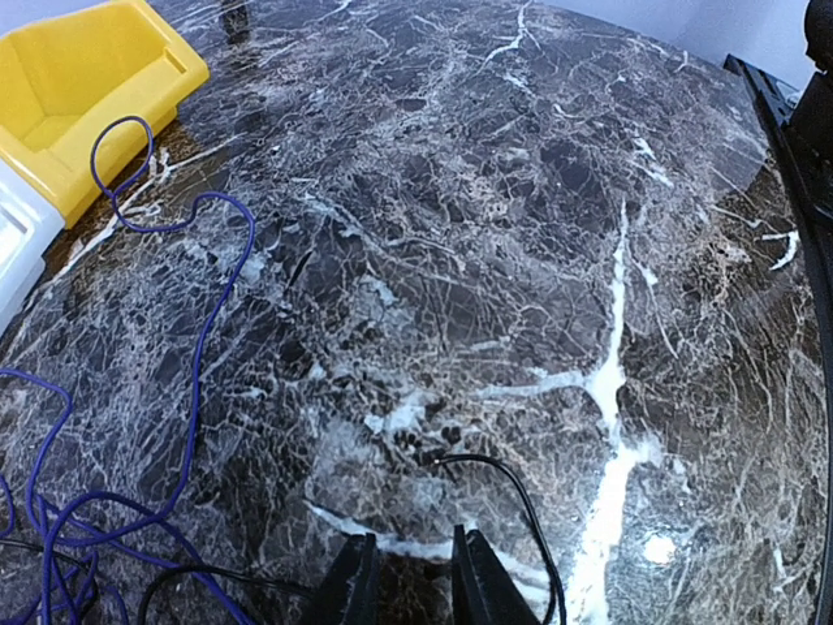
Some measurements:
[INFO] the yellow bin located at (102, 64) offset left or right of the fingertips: 18.8 cm left
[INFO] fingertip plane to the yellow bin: 17.8 cm
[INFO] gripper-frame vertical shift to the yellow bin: 14.5 cm up
